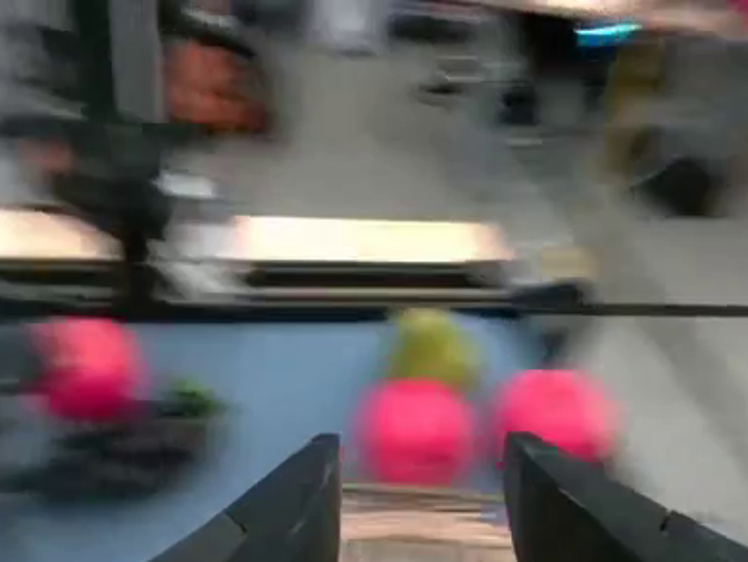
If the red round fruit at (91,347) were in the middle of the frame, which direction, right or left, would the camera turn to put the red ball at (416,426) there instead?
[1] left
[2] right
[2]
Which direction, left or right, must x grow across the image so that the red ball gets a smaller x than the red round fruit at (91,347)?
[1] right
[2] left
[2]
